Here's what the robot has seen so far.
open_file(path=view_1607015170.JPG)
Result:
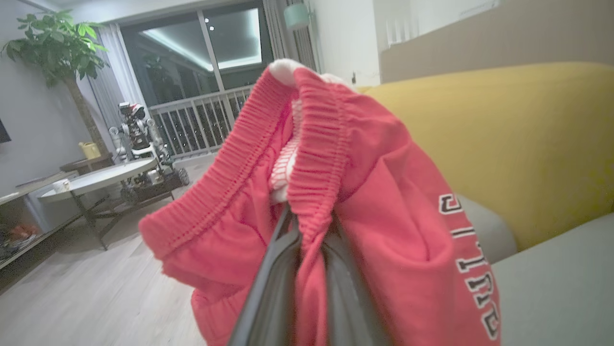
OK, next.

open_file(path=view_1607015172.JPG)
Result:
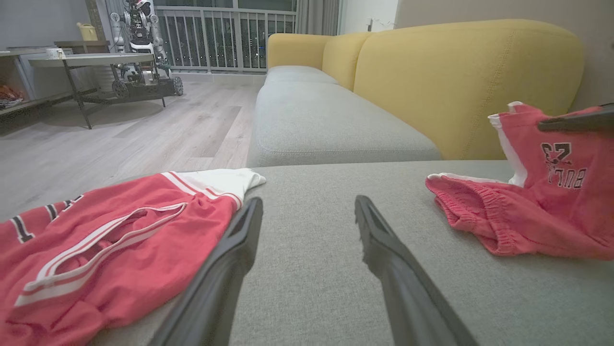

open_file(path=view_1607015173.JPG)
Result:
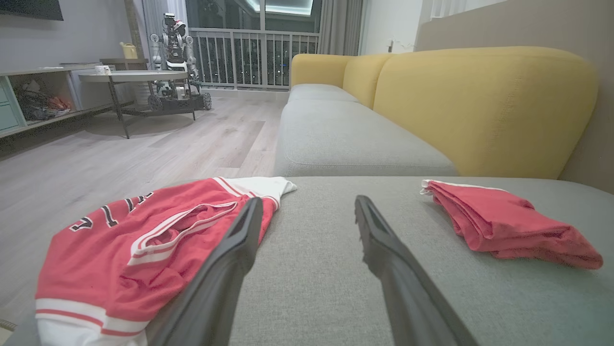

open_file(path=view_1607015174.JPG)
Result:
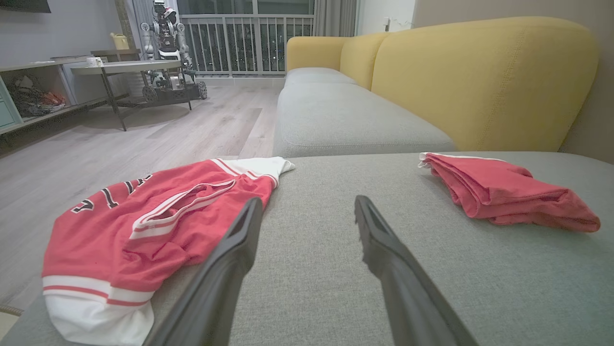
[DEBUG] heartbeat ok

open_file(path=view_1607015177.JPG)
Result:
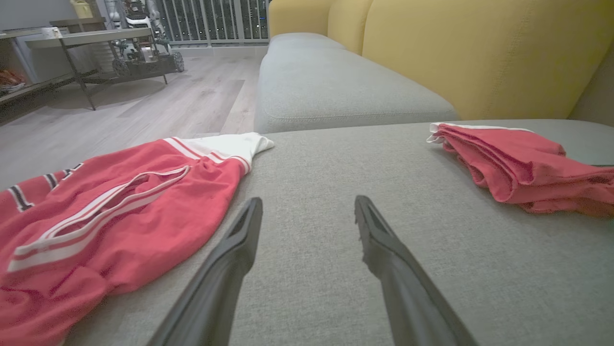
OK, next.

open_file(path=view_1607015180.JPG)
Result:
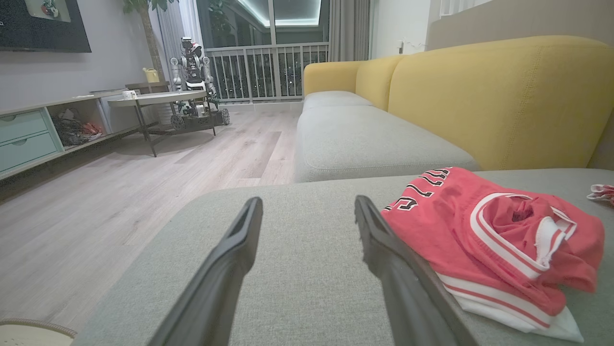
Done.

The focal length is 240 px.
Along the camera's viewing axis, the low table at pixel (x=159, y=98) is 6.1 feet out.
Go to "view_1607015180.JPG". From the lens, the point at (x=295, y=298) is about 0.8 feet away.
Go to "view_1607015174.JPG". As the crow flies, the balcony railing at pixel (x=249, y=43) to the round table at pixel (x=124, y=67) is 7.7 feet.
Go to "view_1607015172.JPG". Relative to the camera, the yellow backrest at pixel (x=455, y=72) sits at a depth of 2.2 feet.
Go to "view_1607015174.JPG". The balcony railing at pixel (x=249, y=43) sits 11.8 feet from the camera.
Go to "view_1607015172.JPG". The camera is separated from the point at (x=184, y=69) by 11.8 feet.
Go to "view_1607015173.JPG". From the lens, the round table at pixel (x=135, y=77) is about 5.7 feet away.
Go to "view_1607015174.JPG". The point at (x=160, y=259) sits 0.7 feet from the camera.
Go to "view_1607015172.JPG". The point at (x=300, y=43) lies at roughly 8.4 feet from the camera.
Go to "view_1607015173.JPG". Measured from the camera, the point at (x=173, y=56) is 8.1 feet away.
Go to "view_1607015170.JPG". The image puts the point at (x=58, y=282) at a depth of 4.3 feet.
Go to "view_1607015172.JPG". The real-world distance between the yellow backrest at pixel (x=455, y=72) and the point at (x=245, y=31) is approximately 11.8 feet.
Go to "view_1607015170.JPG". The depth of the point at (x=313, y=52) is 10.8 feet.
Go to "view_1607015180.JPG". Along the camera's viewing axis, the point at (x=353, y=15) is 10.8 feet out.
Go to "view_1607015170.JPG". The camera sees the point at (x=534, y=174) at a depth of 1.8 feet.
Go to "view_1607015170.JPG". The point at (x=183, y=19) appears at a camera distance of 10.6 feet.
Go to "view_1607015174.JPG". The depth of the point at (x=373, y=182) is 1.3 feet.
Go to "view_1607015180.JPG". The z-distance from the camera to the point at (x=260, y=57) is 12.3 feet.
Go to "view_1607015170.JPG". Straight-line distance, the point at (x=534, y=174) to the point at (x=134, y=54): 14.6 feet.
